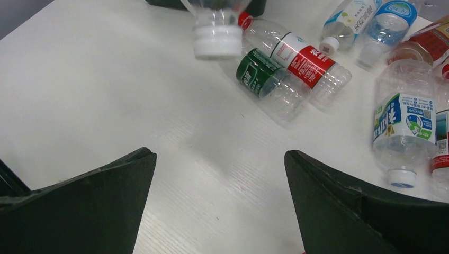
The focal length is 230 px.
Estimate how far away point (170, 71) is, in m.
0.432
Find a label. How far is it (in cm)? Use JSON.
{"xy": [298, 56], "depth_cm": 36.6}
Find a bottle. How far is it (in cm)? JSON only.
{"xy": [404, 146], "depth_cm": 31.3}
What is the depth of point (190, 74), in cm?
42.9
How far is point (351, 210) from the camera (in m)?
0.073
